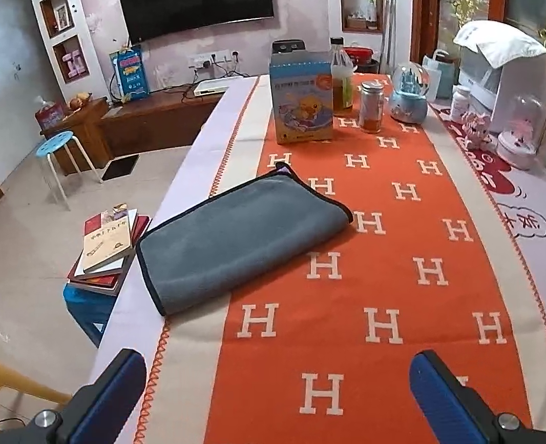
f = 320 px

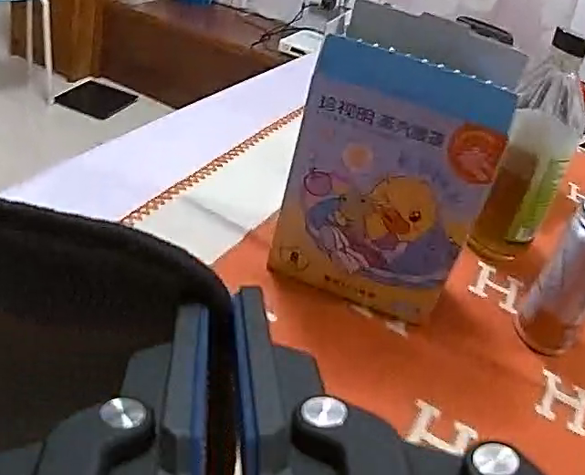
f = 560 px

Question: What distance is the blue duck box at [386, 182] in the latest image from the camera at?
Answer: 33.5 centimeters

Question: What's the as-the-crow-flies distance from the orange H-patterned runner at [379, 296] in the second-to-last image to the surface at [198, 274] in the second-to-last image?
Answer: 23.4 centimeters

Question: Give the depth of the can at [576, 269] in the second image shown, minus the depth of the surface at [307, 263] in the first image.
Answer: -7.1 centimeters

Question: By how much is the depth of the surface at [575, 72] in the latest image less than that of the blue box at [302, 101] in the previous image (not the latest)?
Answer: 20.9 centimeters

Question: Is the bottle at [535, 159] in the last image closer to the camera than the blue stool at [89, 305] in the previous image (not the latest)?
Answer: yes

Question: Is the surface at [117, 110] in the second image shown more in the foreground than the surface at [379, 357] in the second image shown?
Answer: no

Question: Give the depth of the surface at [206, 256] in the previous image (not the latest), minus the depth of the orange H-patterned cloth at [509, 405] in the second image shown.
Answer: 9.0 centimeters

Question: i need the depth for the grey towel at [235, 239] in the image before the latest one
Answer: 44.7 centimeters

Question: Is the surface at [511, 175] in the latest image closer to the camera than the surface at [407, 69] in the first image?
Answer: yes

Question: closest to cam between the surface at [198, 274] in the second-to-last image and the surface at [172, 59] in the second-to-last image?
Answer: the surface at [198, 274] in the second-to-last image

